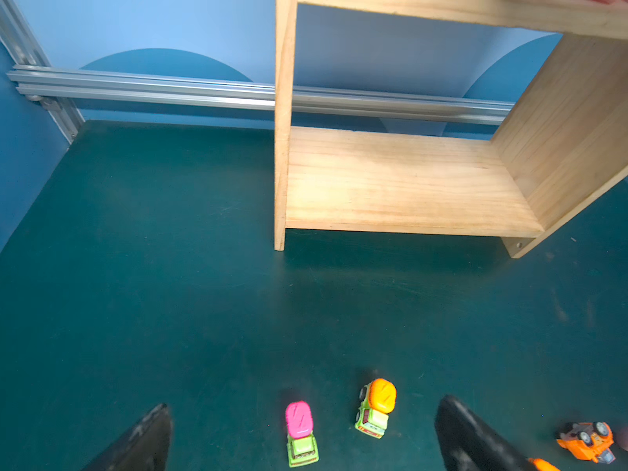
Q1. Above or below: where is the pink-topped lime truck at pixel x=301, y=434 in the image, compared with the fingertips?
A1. In the image, the pink-topped lime truck at pixel x=301, y=434 is below the fingertips.

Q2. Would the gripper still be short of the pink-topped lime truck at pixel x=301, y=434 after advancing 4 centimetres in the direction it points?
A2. yes

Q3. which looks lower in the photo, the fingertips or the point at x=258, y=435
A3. The point at x=258, y=435 is lower in the photo.

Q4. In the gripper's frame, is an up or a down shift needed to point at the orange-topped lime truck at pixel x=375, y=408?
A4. The gripper should go down.

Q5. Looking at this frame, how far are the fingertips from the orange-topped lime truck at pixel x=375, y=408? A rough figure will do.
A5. The gap is 0.21 metres.

